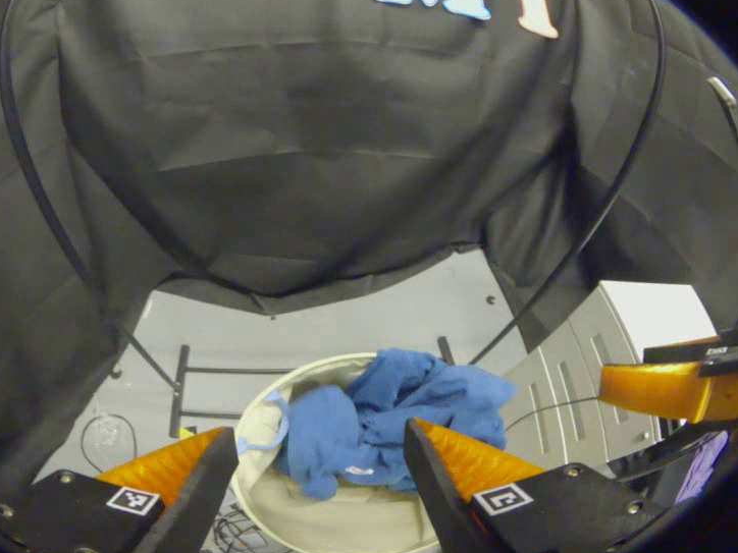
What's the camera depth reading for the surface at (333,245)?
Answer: 1004 mm
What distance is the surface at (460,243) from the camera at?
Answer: 1360 mm
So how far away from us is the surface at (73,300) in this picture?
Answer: 581 mm
